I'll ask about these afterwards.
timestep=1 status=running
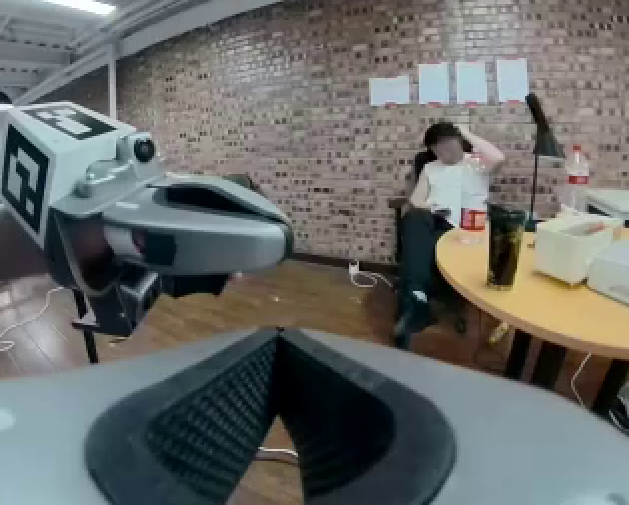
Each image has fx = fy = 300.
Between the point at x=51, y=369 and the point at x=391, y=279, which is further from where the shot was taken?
point at x=391, y=279

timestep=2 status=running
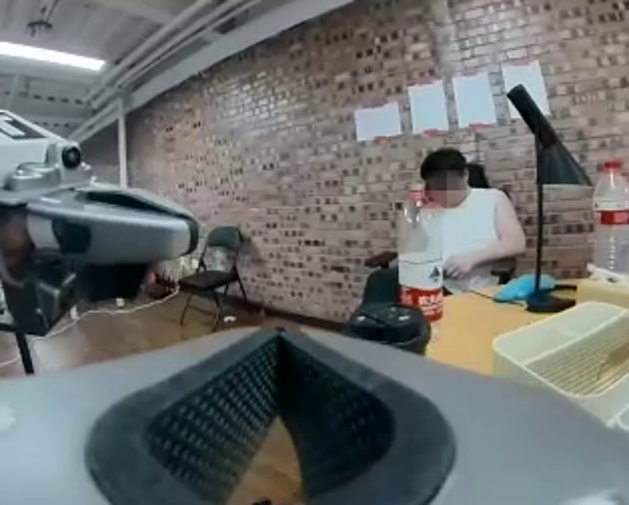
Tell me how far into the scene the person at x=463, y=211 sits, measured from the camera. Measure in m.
1.35

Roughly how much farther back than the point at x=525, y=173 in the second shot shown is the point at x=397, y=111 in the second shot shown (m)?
0.27

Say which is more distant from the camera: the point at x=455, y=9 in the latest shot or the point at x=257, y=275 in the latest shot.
point at x=257, y=275 in the latest shot

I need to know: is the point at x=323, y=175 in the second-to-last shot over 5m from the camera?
No

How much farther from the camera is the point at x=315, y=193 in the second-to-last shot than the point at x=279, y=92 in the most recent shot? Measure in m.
0.44

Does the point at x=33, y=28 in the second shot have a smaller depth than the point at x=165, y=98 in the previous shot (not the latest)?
Yes

